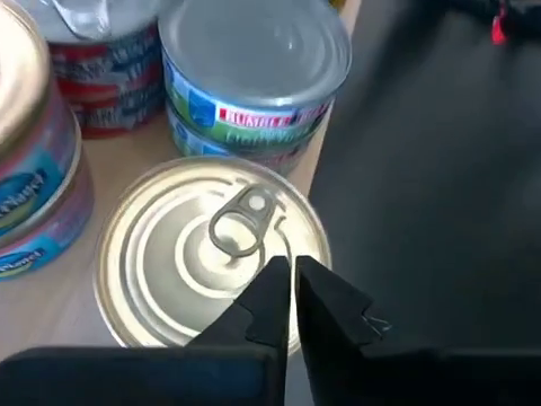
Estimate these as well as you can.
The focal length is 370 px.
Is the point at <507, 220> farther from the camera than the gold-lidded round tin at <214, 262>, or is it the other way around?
point at <507, 220>
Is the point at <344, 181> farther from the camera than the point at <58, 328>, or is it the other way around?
point at <344, 181>
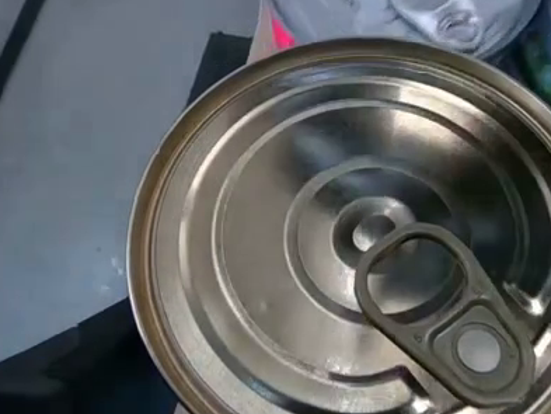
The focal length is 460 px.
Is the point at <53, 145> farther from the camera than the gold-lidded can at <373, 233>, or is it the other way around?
point at <53, 145>
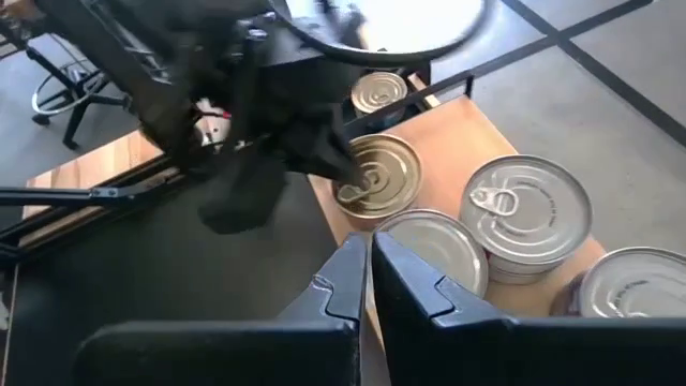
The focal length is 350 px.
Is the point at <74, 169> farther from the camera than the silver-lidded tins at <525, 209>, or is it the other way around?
point at <74, 169>
